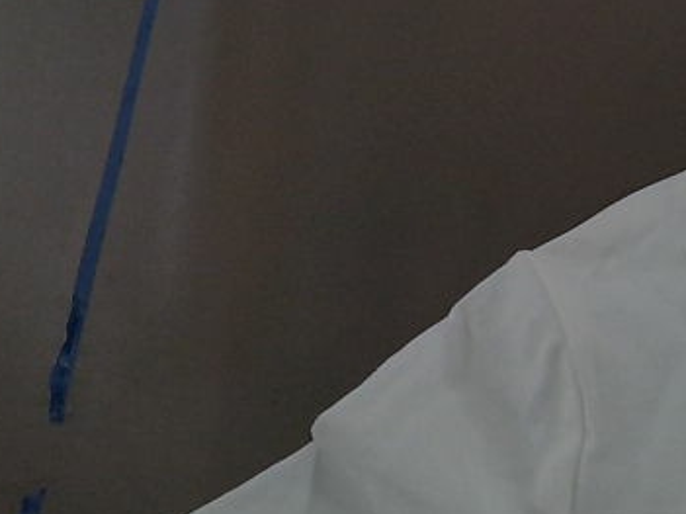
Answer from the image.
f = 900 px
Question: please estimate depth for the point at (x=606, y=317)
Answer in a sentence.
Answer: The point at (x=606, y=317) lies at roughly 29.8 centimeters from the camera.

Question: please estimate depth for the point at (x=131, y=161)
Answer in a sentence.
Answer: The point at (x=131, y=161) lies at roughly 43.1 centimeters from the camera.

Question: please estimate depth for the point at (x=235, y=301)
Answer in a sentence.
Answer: The point at (x=235, y=301) lies at roughly 37.0 centimeters from the camera.

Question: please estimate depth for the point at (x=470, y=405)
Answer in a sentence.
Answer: The point at (x=470, y=405) lies at roughly 30.5 centimeters from the camera.

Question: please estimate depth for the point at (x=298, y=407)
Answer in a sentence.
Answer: The point at (x=298, y=407) lies at roughly 33.5 centimeters from the camera.

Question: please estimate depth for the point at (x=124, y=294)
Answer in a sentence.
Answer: The point at (x=124, y=294) lies at roughly 39.7 centimeters from the camera.

